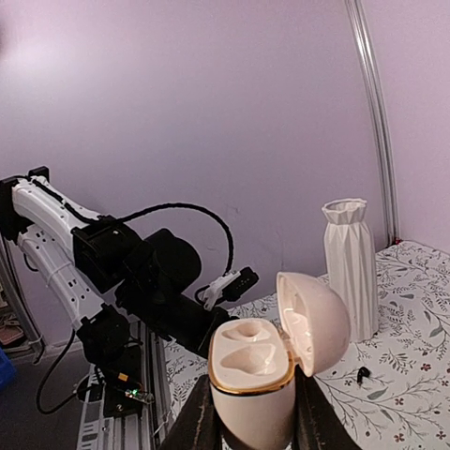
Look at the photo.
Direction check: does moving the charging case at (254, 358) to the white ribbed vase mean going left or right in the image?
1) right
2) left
1)
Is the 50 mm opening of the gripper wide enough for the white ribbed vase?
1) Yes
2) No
2)
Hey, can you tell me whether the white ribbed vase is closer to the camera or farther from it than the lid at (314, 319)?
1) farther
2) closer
1)
